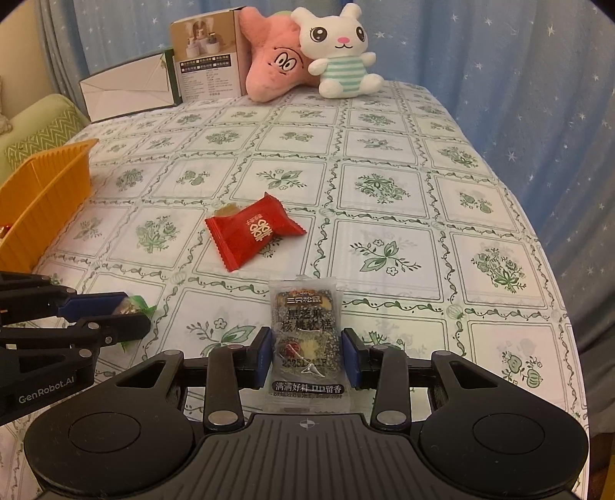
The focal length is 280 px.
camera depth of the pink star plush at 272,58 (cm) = 41.0
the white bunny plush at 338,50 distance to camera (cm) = 36.9
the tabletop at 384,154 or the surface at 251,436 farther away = tabletop at 384,154
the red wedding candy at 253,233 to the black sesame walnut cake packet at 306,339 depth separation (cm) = 7.3
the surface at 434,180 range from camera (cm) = 27.9
